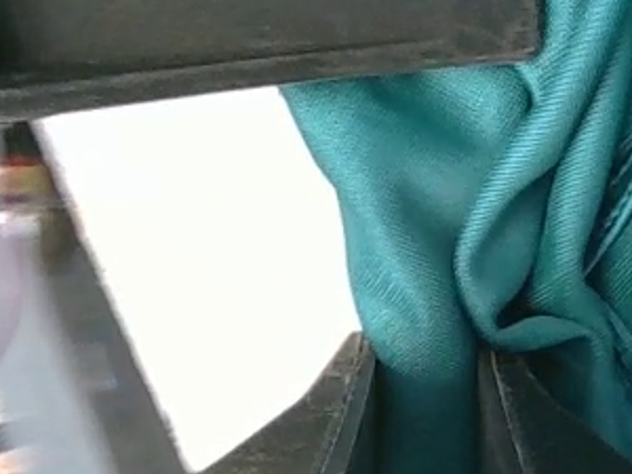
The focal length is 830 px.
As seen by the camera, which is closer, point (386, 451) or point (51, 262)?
point (386, 451)

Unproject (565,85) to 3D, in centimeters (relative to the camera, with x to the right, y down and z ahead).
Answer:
(3.4, -2.1, 11.0)

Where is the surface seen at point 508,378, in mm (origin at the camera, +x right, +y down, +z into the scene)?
(28, 20, 116)

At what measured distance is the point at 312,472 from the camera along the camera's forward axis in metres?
0.087

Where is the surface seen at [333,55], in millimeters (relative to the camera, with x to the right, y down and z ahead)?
(3, -24, 109)

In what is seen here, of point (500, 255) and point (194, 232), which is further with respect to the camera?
point (194, 232)

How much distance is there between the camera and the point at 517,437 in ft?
0.313

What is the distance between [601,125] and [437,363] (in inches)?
1.70

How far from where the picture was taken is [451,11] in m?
0.107

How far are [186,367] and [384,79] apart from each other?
21.2 cm

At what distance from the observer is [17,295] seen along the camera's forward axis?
58.4 cm

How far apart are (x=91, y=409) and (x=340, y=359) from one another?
1.226ft

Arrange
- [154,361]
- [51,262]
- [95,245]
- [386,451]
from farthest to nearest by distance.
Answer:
[51,262] > [95,245] > [154,361] > [386,451]

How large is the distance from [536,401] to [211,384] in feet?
0.675

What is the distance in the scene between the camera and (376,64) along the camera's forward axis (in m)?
0.109

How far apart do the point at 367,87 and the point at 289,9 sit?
0.023 m

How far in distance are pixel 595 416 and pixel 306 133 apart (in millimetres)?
62

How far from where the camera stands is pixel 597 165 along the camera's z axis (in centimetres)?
11.3

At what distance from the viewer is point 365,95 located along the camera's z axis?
0.417ft

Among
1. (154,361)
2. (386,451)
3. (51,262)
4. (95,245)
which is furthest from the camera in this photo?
(51,262)

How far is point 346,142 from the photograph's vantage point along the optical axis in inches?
5.00

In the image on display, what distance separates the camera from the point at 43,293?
518mm

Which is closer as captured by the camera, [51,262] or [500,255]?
[500,255]
